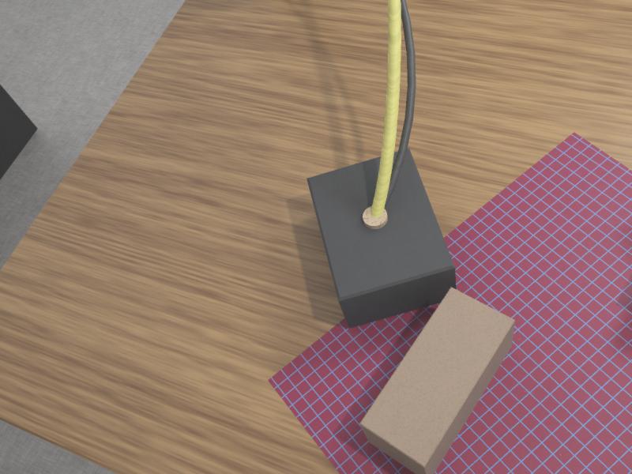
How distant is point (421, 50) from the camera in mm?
722

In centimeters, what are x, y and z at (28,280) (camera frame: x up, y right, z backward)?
(-4.4, -29.0, -66.7)

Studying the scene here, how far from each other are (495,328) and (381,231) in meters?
0.121

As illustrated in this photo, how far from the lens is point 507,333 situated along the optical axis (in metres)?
0.488

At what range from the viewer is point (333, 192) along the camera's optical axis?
0.575 m

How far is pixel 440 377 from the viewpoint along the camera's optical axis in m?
0.477

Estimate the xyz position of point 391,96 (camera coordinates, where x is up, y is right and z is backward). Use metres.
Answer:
(0.114, 0.061, -0.535)

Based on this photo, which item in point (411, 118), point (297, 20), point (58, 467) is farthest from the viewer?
point (58, 467)

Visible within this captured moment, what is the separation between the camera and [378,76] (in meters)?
0.716

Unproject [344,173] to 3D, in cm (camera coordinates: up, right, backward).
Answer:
(5.6, 2.5, -58.4)

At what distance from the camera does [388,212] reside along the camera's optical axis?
0.554 metres

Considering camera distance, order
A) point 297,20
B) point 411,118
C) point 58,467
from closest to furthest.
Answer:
point 411,118 < point 297,20 < point 58,467

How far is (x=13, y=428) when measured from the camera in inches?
50.10

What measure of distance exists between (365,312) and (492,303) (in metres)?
0.108

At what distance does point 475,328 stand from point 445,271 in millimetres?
52

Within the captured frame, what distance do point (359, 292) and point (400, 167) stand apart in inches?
4.33

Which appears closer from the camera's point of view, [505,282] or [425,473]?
[425,473]

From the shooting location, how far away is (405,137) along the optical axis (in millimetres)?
542

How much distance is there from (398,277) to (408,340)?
0.214 feet

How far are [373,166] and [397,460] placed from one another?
246 millimetres

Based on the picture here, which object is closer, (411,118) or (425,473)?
(425,473)

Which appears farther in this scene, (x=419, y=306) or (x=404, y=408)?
(x=419, y=306)

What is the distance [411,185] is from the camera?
56.3cm
